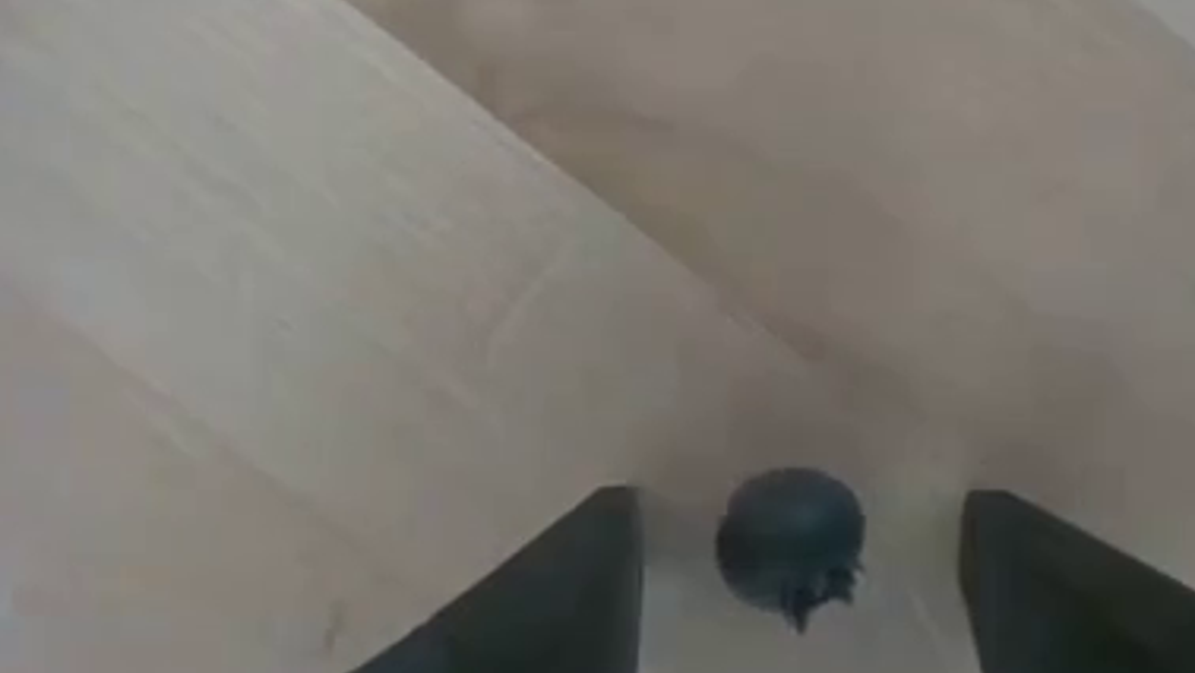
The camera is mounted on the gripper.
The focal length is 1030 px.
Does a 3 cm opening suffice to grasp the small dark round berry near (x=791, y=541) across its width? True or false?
True
